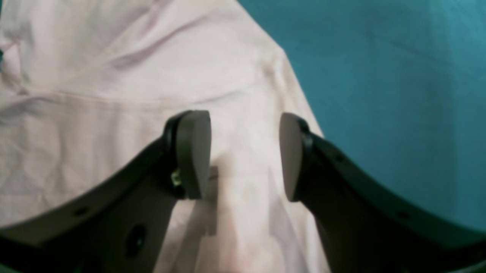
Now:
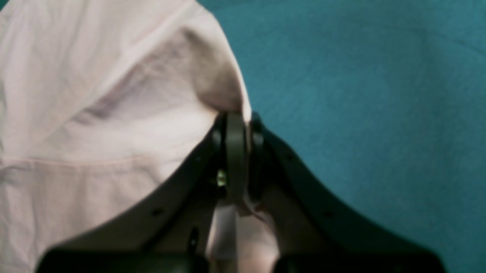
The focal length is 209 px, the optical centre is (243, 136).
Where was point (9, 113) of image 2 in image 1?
[36, 52]
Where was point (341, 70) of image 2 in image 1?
[320, 57]
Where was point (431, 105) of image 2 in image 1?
[370, 87]
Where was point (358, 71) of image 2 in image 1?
[331, 59]
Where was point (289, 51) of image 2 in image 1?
[288, 38]
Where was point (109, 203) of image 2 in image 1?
[137, 135]
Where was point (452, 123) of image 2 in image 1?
[380, 100]
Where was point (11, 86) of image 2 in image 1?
[38, 27]
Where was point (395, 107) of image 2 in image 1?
[350, 86]
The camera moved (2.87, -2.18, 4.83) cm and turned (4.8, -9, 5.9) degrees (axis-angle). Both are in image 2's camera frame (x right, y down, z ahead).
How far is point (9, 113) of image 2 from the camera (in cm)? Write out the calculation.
In image 1: (36, 52)
Lens distortion: too large to triangulate
Depth by eye ≈ 15.9 cm
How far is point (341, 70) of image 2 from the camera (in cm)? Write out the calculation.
In image 1: (320, 57)
Lens distortion: small
With the camera's turn undone = (320, 57) rotated by (-4.8, 9, -5.9) degrees = (349, 62)
Disparity in x = 349 − 341 = 8 px, too small to triangulate
Depth by eye ≈ 11.4 cm
